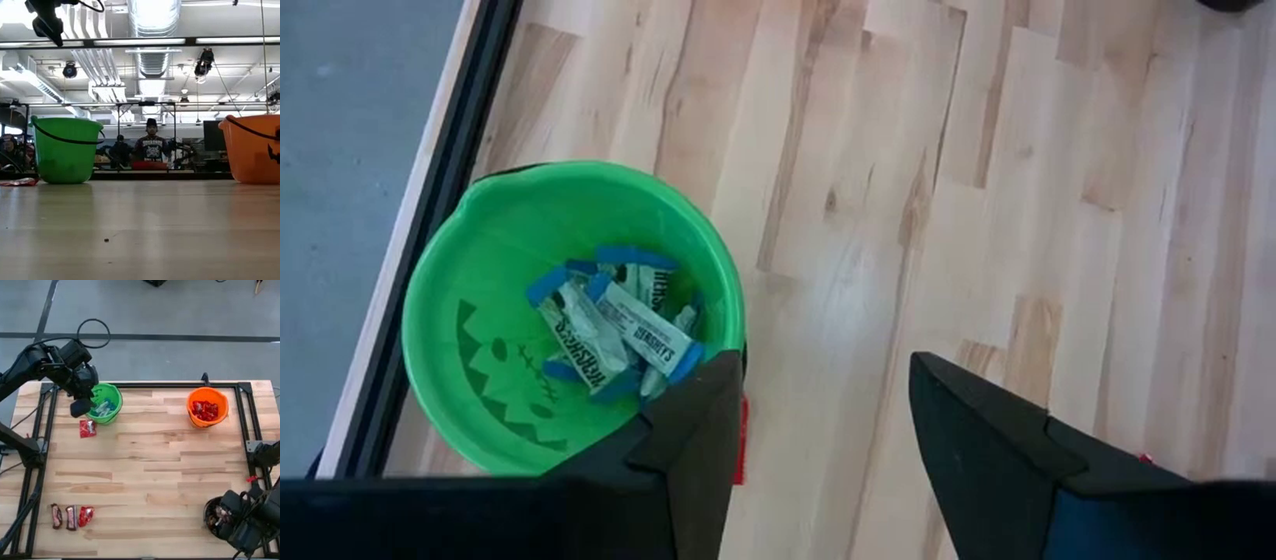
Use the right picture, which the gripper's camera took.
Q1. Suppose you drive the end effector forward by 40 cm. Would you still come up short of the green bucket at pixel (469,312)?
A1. No

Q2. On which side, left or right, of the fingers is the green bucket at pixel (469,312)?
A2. I'm going with left.

